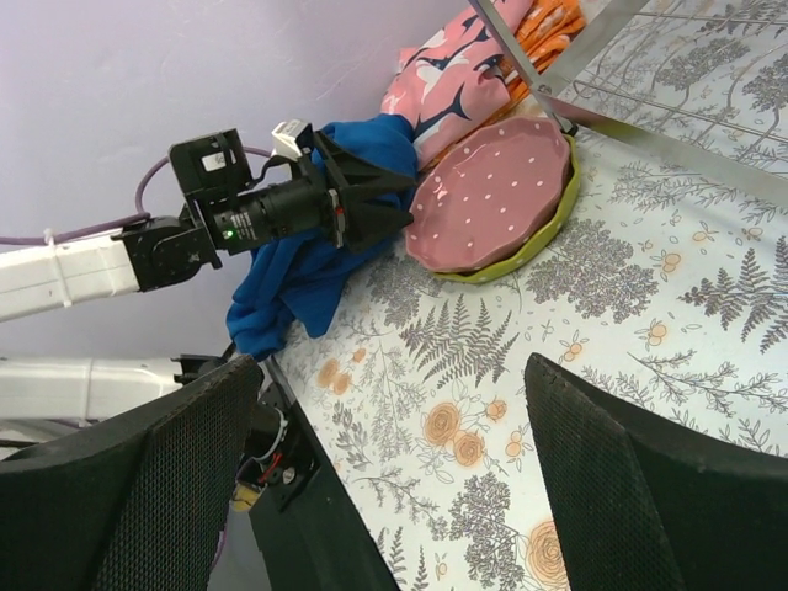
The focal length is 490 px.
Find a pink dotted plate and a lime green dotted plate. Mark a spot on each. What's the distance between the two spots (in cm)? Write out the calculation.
Pink dotted plate: at (494, 191), depth ~ 50.5 cm
Lime green dotted plate: at (532, 246), depth ~ 44.2 cm
Offset across the image ~ 6.8 cm
Depth offset = 50.5 - 44.2 = 6.3 cm
Total distance = sqrt(offset across the image**2 + depth offset**2) = sqrt(6.8**2 + 6.3**2) = 9.3 cm
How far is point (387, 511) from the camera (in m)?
0.42
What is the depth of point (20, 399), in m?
0.44
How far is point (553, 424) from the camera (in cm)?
12.1
